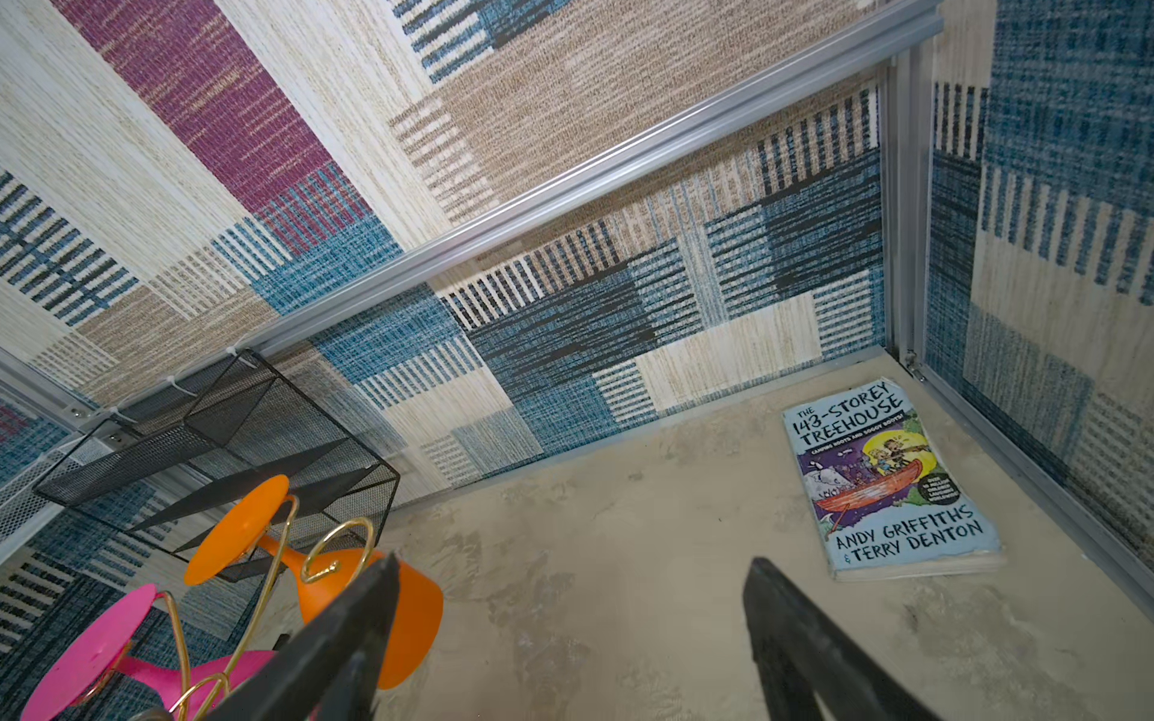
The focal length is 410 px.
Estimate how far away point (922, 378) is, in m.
0.539
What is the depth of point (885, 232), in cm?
49.6
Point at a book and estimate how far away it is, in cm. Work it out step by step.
Location: (899, 521)
Edges: (860, 386), (922, 575)
Size in the image = sqrt((922 - 860)**2 + (575 - 386)**2) = 199 px
True size ~ 19.8 cm
Distance = focal length * true size / size in the image = 410 * 19.8 / 199 = 40.8 cm
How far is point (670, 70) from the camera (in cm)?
41.1
